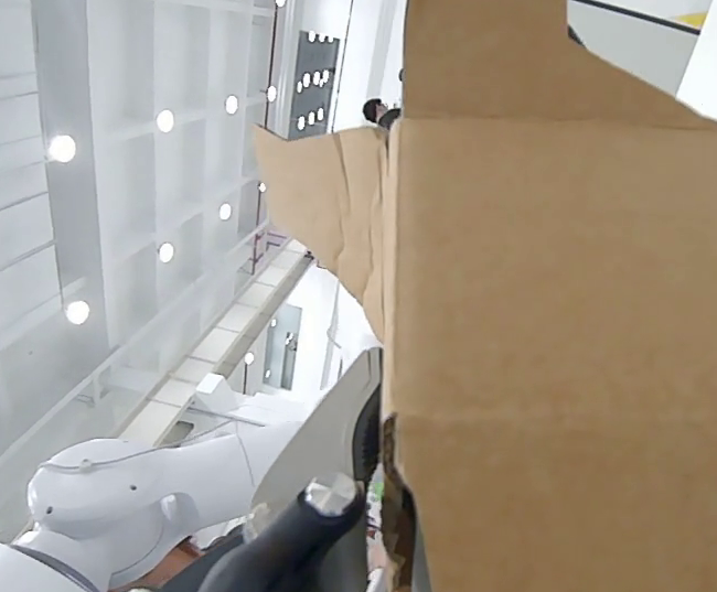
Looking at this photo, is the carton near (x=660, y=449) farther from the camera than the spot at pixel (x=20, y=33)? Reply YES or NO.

NO.

